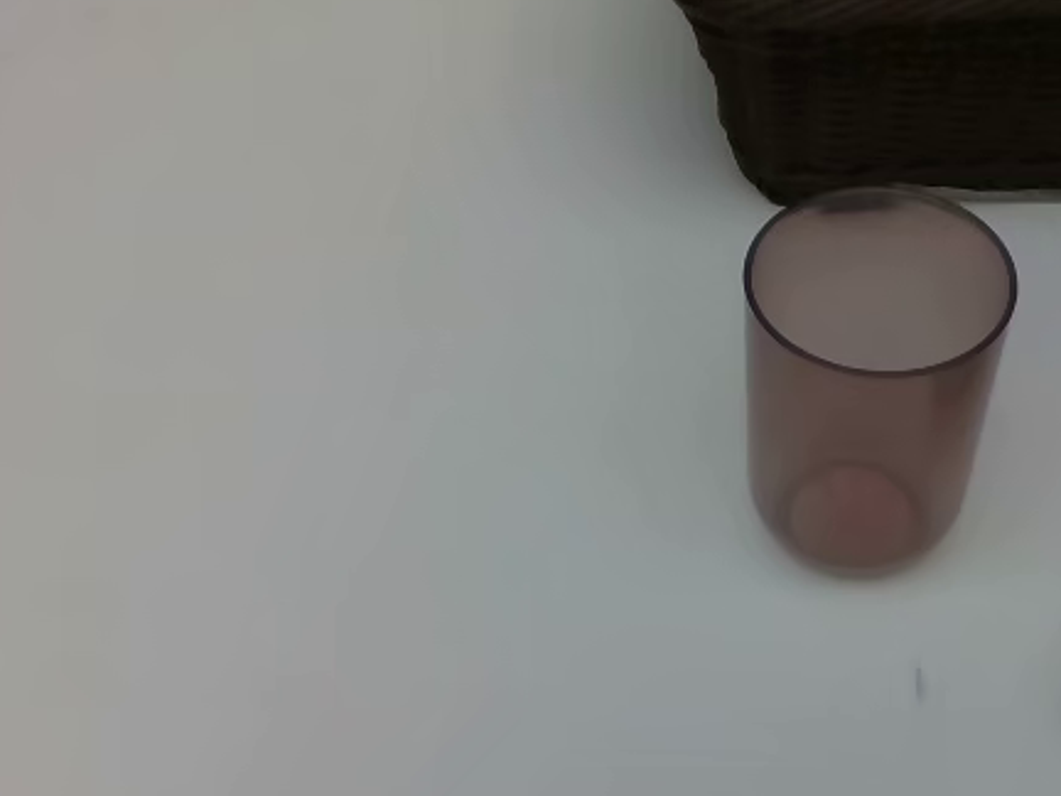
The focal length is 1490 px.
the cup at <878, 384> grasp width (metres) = 0.064
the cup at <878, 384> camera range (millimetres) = 367
